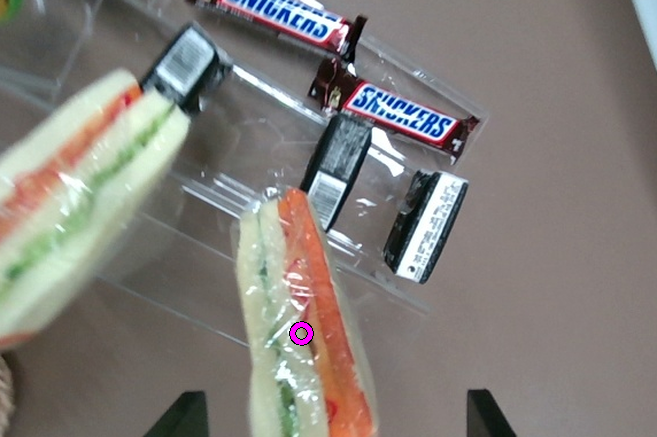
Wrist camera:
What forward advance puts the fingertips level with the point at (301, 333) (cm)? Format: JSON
{"answer_cm": 5.8}
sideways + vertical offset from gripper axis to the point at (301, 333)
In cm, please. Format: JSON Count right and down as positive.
{"right_cm": -2.3, "down_cm": -0.2}
